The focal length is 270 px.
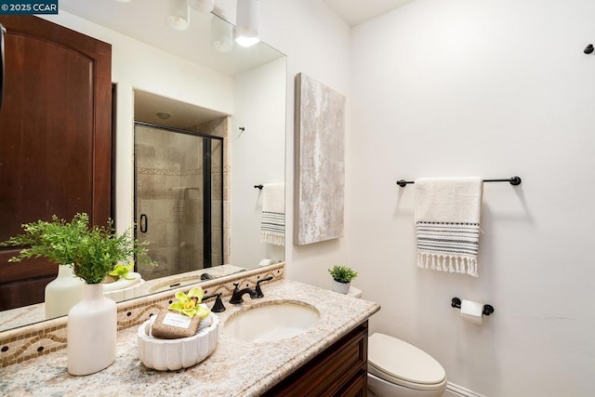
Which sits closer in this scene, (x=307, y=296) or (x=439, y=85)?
(x=307, y=296)

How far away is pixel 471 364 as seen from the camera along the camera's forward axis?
1.58m

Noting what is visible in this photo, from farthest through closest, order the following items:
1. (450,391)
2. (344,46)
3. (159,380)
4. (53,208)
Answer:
(344,46)
(450,391)
(53,208)
(159,380)

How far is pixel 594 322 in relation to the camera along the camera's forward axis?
50.0 inches

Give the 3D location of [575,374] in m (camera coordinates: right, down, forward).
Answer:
(1.33, 0.84, 1.31)

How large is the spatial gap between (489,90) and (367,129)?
73 centimetres

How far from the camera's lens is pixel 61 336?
806mm

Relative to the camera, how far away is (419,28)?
1775 mm

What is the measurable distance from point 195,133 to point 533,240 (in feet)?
5.70

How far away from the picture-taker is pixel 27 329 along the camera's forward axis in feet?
2.46

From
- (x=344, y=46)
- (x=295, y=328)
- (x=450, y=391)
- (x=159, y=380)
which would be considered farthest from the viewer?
(x=344, y=46)

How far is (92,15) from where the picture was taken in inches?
35.1

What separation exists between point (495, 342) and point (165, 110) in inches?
79.6

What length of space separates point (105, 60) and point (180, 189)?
496mm

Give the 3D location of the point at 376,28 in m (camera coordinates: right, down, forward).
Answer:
(0.56, -1.22, 1.97)

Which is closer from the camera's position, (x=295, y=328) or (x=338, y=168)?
(x=295, y=328)

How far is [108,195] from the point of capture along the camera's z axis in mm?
925

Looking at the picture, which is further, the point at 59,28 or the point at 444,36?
the point at 444,36

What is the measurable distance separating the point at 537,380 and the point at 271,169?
1757 mm

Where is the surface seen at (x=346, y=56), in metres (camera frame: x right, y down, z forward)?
(0.36, -1.06, 2.05)

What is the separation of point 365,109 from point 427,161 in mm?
591

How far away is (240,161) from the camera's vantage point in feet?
4.60

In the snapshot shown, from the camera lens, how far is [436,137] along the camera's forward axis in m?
1.70
